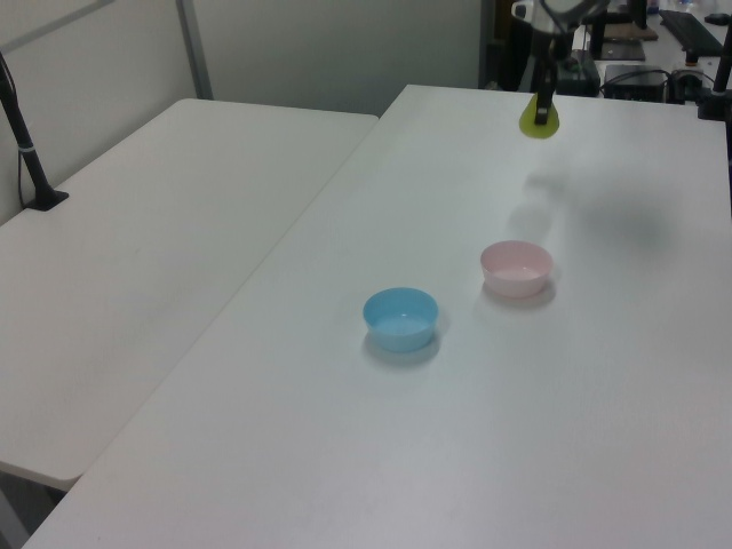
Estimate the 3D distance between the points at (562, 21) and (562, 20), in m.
0.008
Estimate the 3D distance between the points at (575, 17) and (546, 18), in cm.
13.4
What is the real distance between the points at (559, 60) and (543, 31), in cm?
6.0
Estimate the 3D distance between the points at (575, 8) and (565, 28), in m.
0.149
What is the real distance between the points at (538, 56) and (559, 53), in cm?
3.9
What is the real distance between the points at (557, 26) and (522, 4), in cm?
9.0
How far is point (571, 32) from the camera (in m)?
1.275
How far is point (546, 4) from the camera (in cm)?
111.7
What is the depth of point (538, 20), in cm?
124.1
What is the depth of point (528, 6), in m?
1.256
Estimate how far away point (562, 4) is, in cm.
109.2
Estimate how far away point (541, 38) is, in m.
1.259
